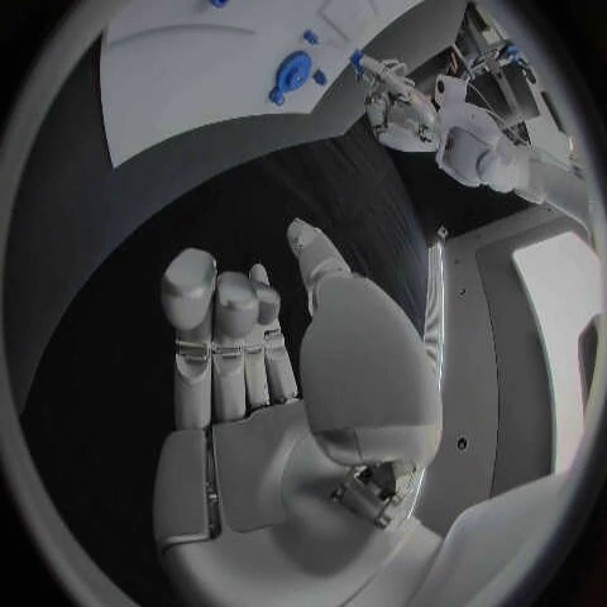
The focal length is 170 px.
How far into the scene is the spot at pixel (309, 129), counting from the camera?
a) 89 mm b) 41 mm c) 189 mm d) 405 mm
d
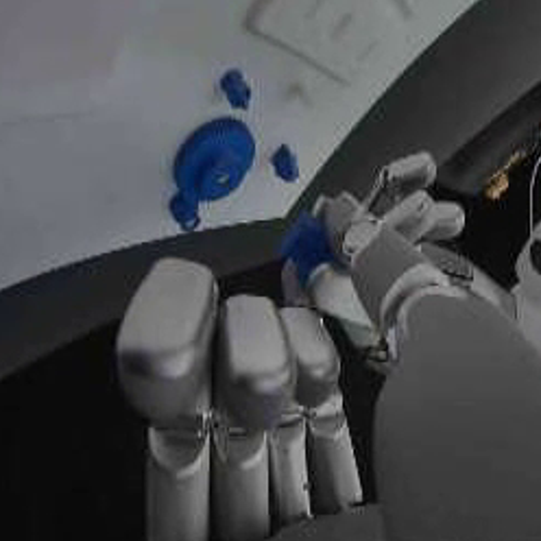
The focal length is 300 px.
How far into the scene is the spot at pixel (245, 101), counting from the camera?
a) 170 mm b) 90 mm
a
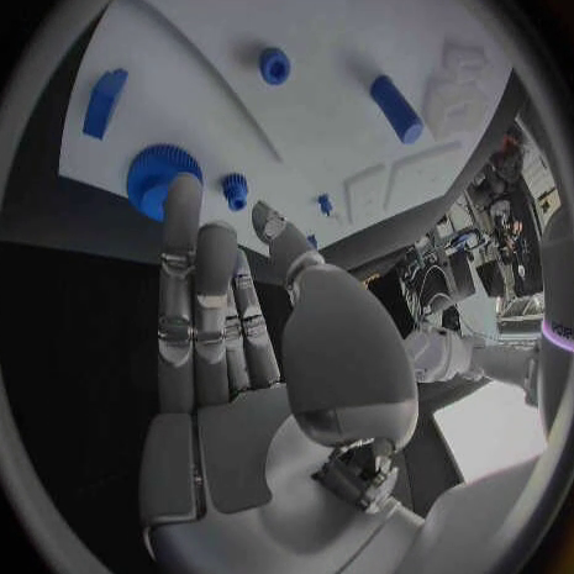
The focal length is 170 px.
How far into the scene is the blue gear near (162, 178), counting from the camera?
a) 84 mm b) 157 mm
a
